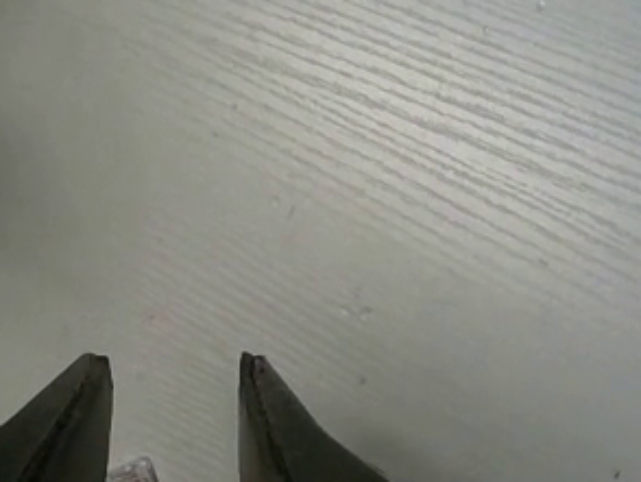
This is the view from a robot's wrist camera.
Pixel x=5, y=428 is at a depth of 10.4 cm.
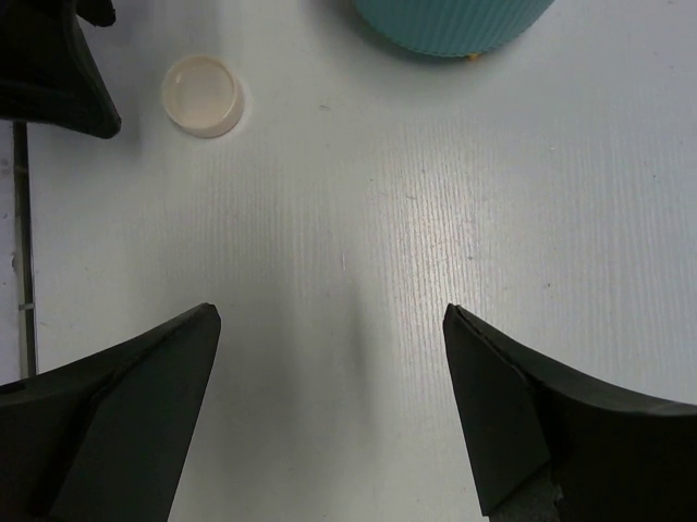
Pixel x=390, y=409 is at a depth of 27.7 cm.
